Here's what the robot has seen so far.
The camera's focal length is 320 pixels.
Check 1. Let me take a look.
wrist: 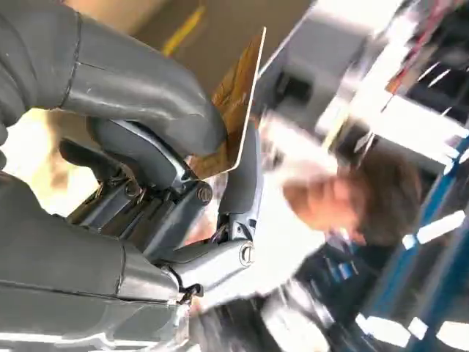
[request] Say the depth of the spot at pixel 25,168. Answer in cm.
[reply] ~41.1 cm
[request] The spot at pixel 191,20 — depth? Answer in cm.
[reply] ~39.1 cm
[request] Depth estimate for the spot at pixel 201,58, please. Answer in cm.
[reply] ~34.2 cm
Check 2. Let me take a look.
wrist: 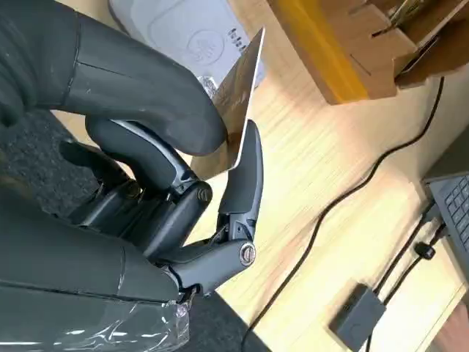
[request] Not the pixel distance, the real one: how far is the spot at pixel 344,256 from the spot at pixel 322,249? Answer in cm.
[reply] ~3.4 cm
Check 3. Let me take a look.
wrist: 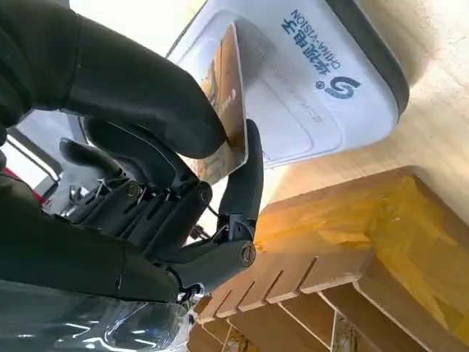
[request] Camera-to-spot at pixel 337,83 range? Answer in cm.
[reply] ~12.4 cm
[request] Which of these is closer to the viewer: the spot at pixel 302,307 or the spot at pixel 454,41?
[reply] the spot at pixel 454,41
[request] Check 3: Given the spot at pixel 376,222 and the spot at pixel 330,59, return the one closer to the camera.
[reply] the spot at pixel 330,59
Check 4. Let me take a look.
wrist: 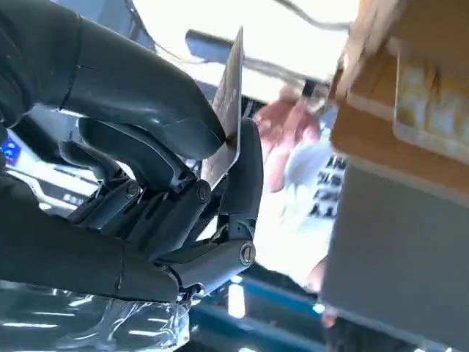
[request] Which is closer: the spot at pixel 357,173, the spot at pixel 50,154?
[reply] the spot at pixel 357,173
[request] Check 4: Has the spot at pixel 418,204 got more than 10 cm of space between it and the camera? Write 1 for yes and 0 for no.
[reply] 1
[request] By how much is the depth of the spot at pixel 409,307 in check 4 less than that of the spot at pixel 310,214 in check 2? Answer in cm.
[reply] 9.6 cm
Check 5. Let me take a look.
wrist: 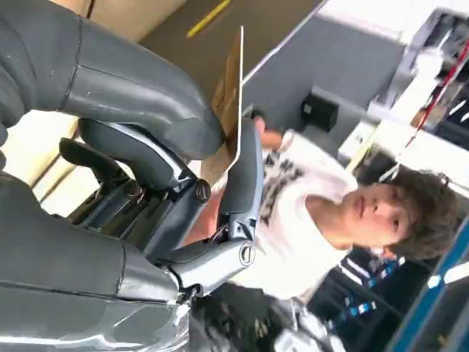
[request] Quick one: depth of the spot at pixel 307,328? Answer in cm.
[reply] ~202.6 cm
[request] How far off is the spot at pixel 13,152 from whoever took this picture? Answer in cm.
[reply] ~39.5 cm
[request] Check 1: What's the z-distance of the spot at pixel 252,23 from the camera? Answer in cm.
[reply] ~33.9 cm
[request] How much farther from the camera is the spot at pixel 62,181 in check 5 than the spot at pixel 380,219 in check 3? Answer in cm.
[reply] 31.9 cm
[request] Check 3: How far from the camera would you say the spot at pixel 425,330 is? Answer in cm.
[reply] ~15.4 cm
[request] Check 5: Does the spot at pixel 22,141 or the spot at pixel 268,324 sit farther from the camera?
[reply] the spot at pixel 268,324
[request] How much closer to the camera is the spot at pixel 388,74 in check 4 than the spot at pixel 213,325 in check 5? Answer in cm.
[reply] 177.8 cm
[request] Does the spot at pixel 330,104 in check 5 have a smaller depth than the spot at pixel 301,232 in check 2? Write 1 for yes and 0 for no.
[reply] 0
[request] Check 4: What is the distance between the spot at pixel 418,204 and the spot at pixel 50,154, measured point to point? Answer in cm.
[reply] ~107.3 cm
